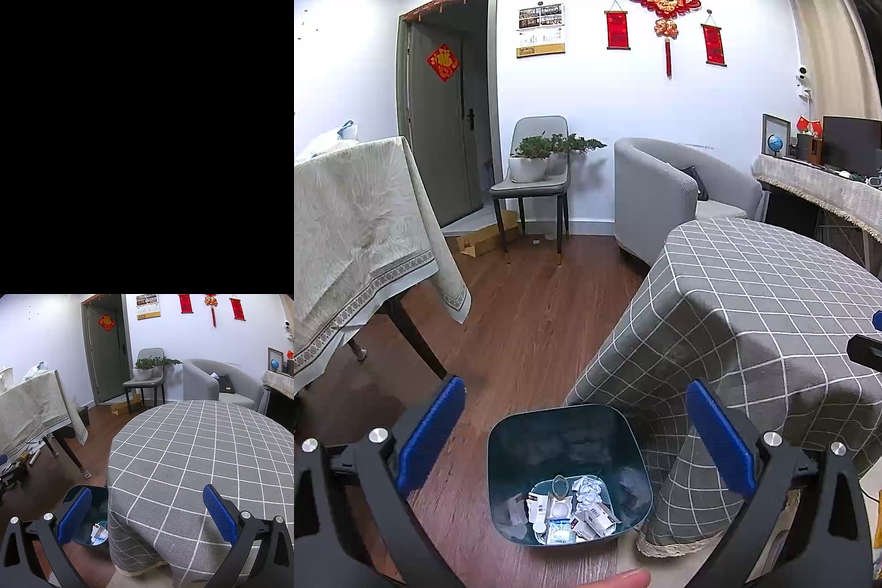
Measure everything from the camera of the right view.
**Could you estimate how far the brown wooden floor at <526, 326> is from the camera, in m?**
1.056

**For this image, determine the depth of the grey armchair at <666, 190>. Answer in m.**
1.006

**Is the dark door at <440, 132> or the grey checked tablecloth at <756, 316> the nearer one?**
grey checked tablecloth

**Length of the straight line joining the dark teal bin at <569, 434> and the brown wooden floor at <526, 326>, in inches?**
25.2

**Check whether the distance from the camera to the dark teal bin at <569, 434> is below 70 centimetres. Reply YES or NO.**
YES

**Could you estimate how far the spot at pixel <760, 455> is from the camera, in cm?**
6.2

